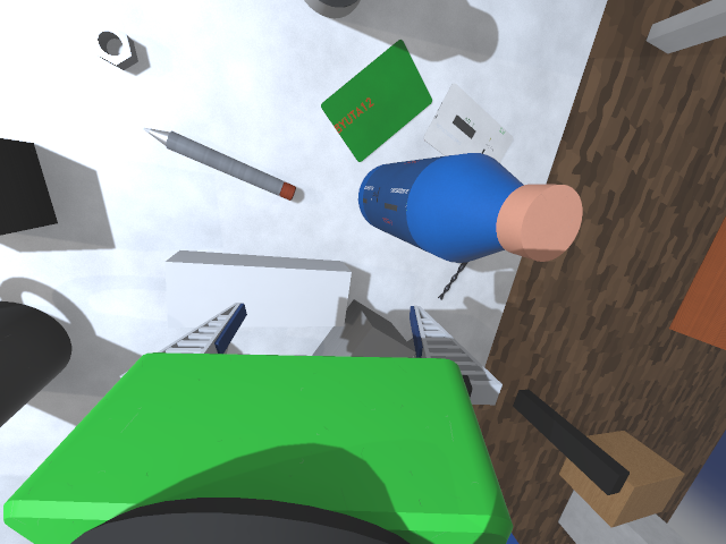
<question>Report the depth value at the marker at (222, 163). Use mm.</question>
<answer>207</answer>
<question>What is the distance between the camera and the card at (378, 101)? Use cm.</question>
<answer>23.7</answer>
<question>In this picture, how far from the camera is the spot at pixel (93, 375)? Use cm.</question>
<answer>23.7</answer>
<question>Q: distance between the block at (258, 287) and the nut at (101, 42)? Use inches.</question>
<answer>7.0</answer>
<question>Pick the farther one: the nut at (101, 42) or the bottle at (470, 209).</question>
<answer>nut</answer>
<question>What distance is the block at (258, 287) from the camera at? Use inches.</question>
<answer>8.6</answer>
